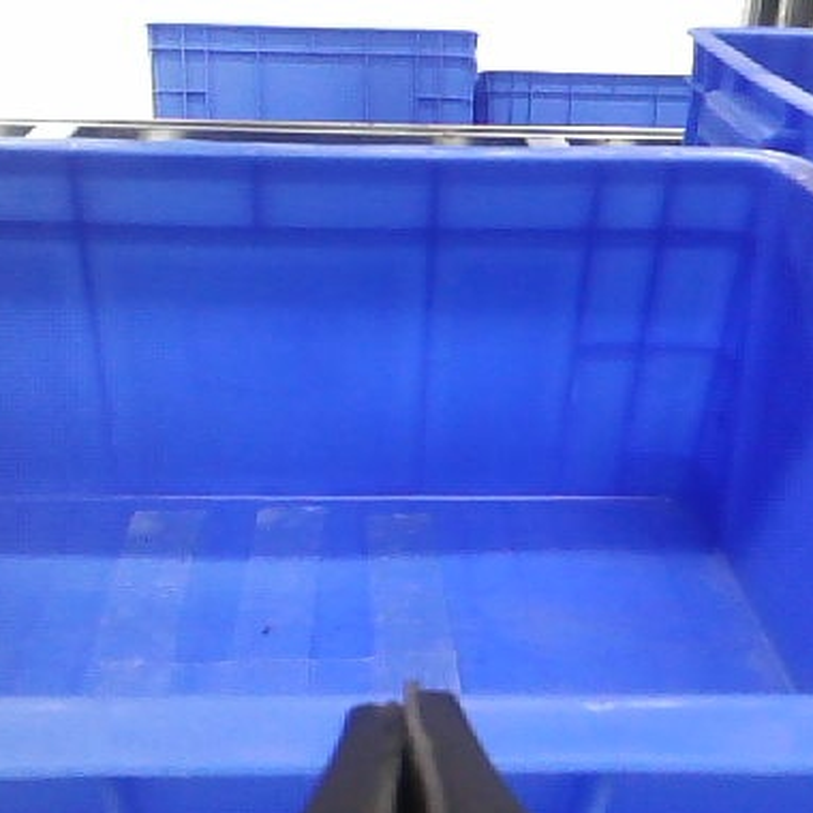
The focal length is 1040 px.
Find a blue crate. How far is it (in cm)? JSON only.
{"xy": [232, 73], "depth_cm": 102.0}
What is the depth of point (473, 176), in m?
0.389
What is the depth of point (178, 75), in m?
1.022
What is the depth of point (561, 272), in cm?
40.9
